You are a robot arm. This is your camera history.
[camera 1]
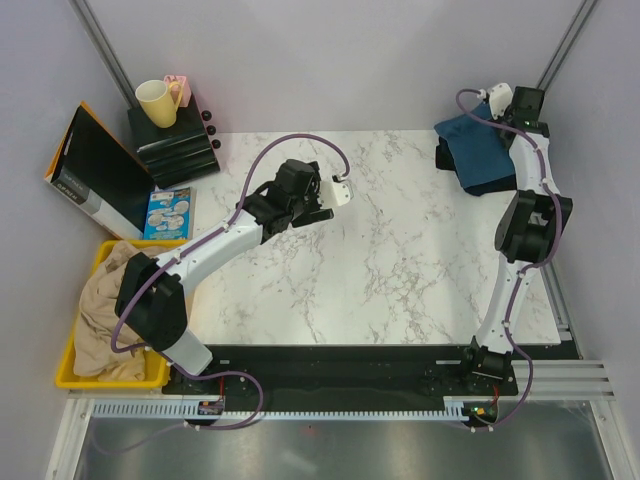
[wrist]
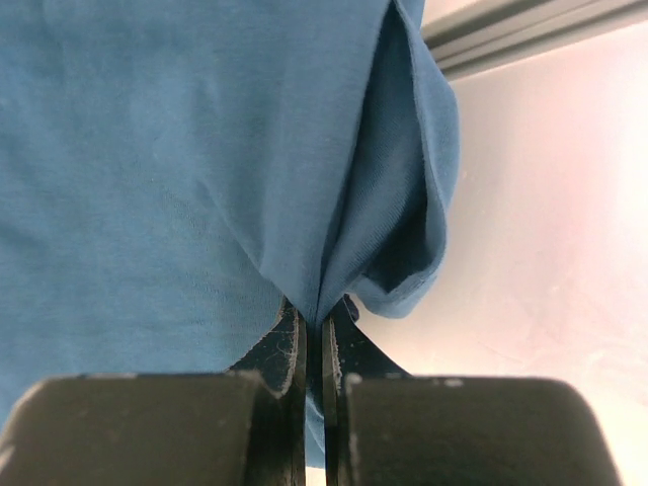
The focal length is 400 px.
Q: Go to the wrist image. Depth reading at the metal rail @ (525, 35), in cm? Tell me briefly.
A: About 20.3 cm.
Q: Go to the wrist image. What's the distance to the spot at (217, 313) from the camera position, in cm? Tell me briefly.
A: 17.7 cm from the camera.
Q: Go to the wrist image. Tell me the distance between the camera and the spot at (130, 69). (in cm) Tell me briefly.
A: Around 16.7 cm.
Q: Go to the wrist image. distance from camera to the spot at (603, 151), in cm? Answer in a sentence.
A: That's 17.2 cm.
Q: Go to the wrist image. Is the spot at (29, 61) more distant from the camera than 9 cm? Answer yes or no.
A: yes
